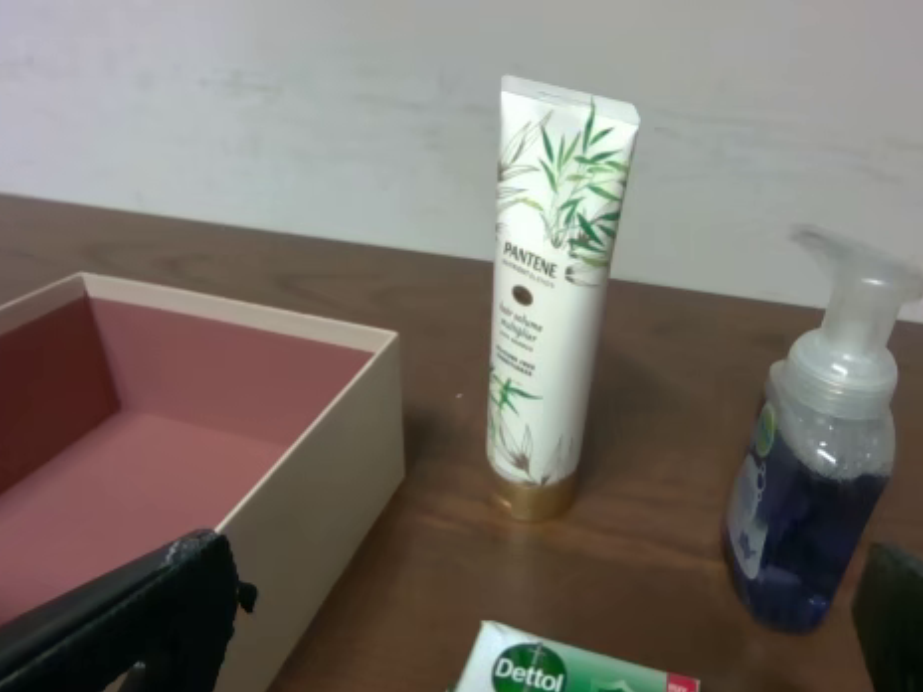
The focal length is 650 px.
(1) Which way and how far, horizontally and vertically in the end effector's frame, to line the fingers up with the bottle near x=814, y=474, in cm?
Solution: 10.7 centimetres right and 7.5 centimetres down
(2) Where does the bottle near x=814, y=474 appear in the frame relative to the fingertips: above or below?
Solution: Above
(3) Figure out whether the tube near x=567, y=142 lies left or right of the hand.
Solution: Right
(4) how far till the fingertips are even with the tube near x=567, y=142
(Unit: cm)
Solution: 19.0 centimetres
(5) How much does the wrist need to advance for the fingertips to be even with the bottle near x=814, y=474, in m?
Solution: 0.137 metres
